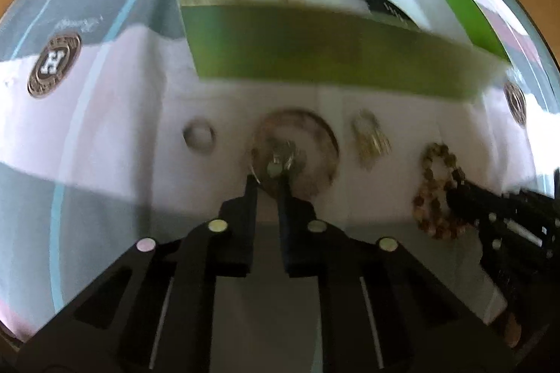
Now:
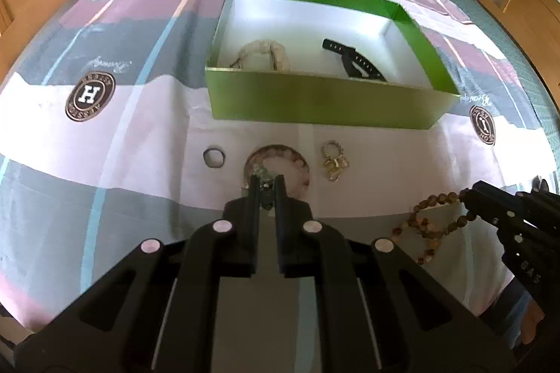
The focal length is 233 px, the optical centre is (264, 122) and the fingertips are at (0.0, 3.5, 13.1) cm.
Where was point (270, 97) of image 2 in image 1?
[277, 44]
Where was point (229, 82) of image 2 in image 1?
[219, 20]
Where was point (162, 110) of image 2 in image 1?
[129, 70]
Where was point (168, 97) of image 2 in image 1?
[138, 54]
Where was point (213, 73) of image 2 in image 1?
[193, 10]
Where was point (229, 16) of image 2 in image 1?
out of view
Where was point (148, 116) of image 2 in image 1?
[111, 81]
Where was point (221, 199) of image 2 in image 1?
[209, 194]
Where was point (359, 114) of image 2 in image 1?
[395, 75]
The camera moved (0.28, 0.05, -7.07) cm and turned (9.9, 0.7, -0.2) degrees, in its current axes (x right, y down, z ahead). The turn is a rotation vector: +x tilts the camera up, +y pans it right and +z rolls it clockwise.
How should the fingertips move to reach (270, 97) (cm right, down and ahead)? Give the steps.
In image 1: (277, 44)
Lens distortion: too large to triangulate
Depth by eye ≈ 20.6 cm
Right of the camera = (x − centre x) × depth / focal length = (270 − 264) × 20.6 / 233 = 0.5 cm
Down from the camera = (y − centre y) × depth / focal length = (97 − 122) × 20.6 / 233 = -2.2 cm
From the fingertips = (right, down, depth) − fingertips = (0.5, -2.2, 20.6) − (0.0, 3.5, 13.1) = (0.5, -5.7, 7.5) cm
Would the fingertips close on that exact spot? no
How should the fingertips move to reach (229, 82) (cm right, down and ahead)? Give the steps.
In image 1: (219, 20)
Lens distortion: too large to triangulate
Depth by eye ≈ 19.0 cm
Right of the camera = (x − centre x) × depth / focal length = (229 − 264) × 19.0 / 233 = -2.9 cm
Down from the camera = (y − centre y) × depth / focal length = (82 − 122) × 19.0 / 233 = -3.3 cm
From the fingertips = (right, down, depth) − fingertips = (-2.9, -3.3, 19.0) − (0.0, 3.5, 13.1) = (-2.9, -6.8, 5.9) cm
Would the fingertips close on that exact spot? no
